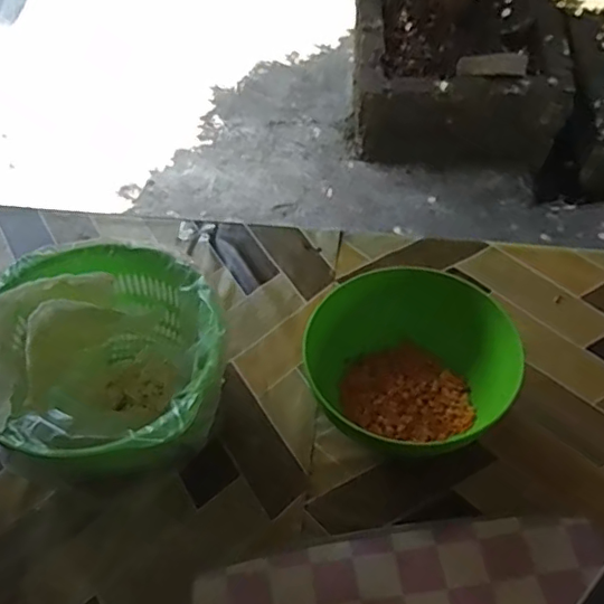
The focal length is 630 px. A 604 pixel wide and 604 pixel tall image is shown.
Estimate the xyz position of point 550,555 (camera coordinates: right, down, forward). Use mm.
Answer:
(202, 207, 509)

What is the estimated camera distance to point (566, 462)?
0.585m

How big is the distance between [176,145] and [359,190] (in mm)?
709

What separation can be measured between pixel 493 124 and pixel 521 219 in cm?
33.1

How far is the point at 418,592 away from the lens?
50.4 cm

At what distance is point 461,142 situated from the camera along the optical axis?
2.260 m

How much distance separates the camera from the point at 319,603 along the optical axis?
19.45 inches

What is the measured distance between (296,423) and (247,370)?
0.258 feet

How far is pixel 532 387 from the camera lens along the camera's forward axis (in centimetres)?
63.2

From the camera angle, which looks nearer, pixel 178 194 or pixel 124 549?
pixel 124 549

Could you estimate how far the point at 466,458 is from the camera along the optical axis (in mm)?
591

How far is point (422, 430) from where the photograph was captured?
0.586m

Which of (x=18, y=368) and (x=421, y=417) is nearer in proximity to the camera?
(x=18, y=368)

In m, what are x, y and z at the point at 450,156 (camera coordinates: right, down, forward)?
(0.508, -0.497, 2.297)

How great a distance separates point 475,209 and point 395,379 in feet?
5.585

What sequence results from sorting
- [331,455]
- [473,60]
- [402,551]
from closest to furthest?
[402,551]
[331,455]
[473,60]

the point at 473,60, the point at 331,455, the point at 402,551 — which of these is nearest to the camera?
the point at 402,551

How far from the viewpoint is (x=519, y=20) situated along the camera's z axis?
2.353 m

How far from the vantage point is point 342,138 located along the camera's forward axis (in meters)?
2.457

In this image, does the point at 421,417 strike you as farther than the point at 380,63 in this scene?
No

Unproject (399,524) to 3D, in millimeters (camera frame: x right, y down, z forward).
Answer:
(86, 194, 541)

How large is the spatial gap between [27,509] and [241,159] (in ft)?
6.499

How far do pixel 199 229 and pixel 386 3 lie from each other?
1.986 metres
